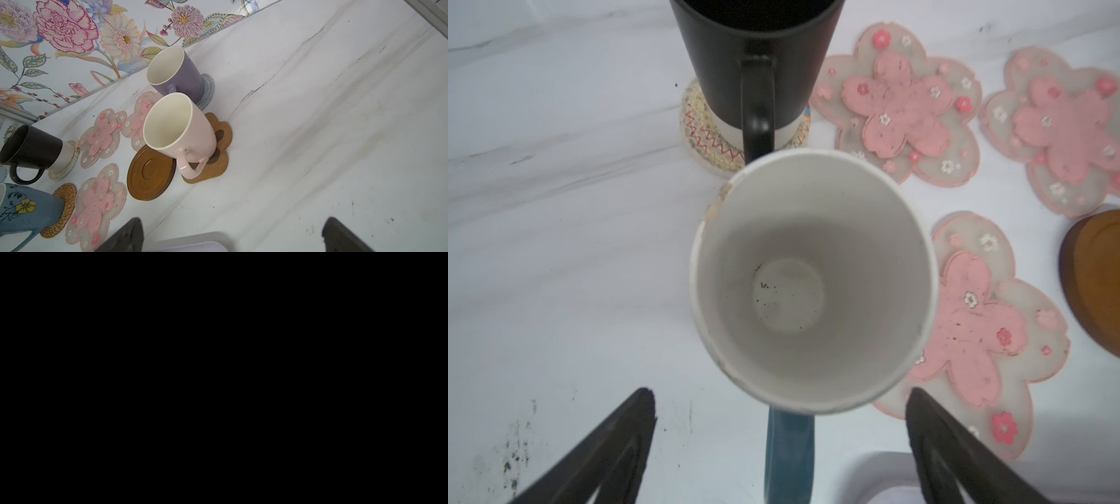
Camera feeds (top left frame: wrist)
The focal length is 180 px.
The distance separating the paw-print coaster @ (219,150) from the fingertips is 224 millimeters.
The grey-blue woven coaster @ (206,88) sits 395 millimeters from the camera.
The left/right gap between the gripper fingers and the grey-blue woven coaster @ (206,88) measures 47 millimeters to the left.
